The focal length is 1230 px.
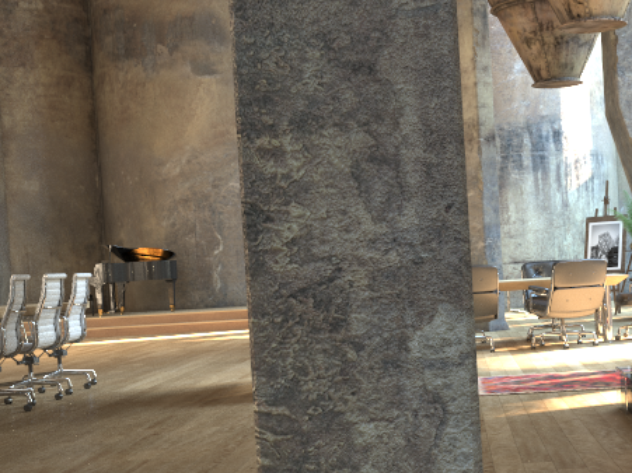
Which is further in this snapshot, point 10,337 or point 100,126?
point 100,126

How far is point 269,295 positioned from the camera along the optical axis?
8.01 feet

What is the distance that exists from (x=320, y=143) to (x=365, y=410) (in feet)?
1.75

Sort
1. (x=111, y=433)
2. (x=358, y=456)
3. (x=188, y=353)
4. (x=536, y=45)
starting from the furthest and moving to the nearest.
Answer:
(x=536, y=45), (x=188, y=353), (x=111, y=433), (x=358, y=456)

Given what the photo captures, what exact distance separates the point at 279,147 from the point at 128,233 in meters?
22.5

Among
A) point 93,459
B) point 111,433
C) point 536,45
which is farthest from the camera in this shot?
point 536,45

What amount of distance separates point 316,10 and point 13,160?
23016 millimetres

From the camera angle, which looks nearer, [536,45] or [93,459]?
[93,459]

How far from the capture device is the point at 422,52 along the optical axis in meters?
2.42

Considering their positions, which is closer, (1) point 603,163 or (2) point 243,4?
(2) point 243,4

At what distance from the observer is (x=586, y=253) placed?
19.3 metres

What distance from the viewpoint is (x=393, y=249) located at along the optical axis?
7.94ft

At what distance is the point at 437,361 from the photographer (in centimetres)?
240

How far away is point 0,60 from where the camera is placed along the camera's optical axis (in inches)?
972

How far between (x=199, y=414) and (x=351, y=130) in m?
6.08

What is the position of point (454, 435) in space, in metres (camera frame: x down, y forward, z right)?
(0.39, 2.40, 0.27)

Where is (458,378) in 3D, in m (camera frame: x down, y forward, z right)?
(0.28, 2.40, 0.28)

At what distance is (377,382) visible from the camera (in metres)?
2.42

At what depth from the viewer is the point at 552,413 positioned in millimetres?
7111

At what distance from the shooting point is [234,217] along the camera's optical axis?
23.9 metres

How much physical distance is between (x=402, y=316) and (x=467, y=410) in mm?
224

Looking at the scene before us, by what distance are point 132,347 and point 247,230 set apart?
15.3 metres

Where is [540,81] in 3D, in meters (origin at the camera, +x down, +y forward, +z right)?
(-2.42, 19.20, 3.51)
